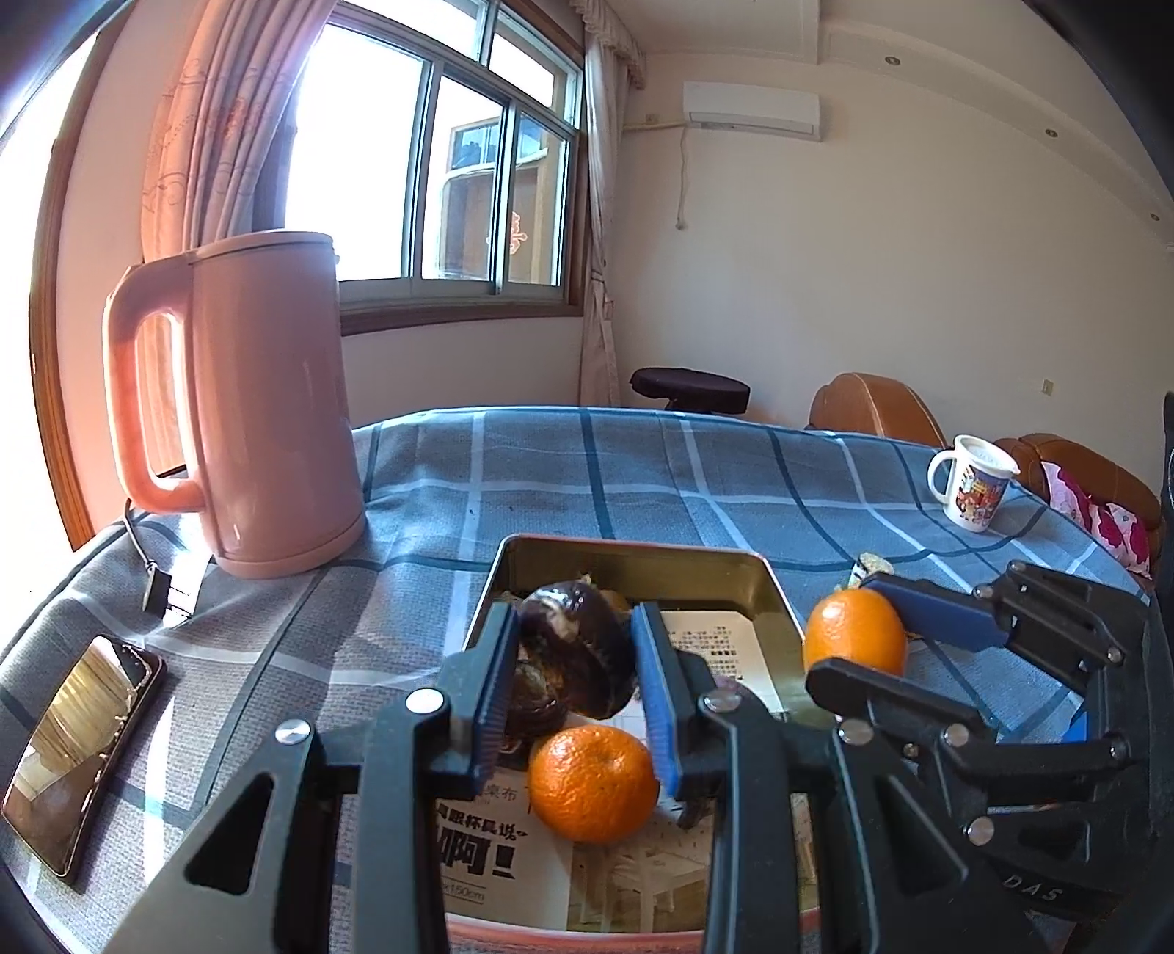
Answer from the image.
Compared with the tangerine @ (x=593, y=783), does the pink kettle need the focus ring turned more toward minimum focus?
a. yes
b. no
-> b
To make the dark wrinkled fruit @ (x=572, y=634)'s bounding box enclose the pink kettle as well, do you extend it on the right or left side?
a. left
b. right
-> a
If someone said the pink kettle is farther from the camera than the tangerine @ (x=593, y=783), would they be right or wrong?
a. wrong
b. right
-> b
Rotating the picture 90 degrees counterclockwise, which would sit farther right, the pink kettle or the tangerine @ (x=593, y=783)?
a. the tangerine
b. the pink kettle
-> a
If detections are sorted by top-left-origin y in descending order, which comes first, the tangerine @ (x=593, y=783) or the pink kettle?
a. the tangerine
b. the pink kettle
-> a
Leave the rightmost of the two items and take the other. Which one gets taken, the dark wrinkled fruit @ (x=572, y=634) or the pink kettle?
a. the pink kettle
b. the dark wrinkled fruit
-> a
